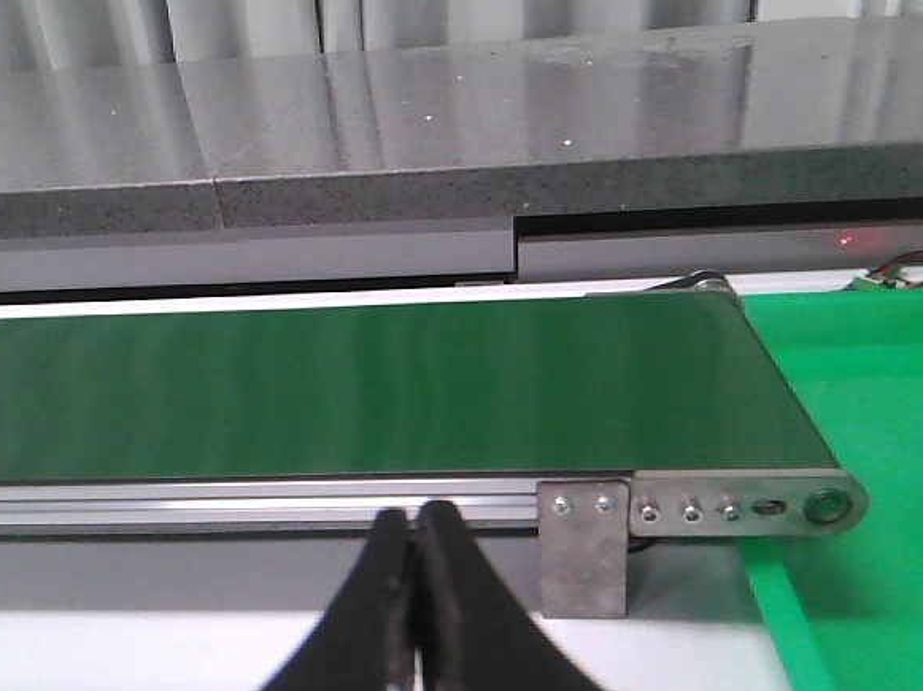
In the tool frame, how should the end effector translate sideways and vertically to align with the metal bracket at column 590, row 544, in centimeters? Move the gripper 6.6 centimeters to the right and 10.7 centimeters down.
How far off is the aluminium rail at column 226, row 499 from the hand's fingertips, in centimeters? The gap is 21.6 centimeters.
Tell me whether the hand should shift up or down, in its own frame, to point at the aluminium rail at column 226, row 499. It's down.
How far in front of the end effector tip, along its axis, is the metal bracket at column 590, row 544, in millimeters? The metal bracket at column 590, row 544 is 162 millimeters ahead.
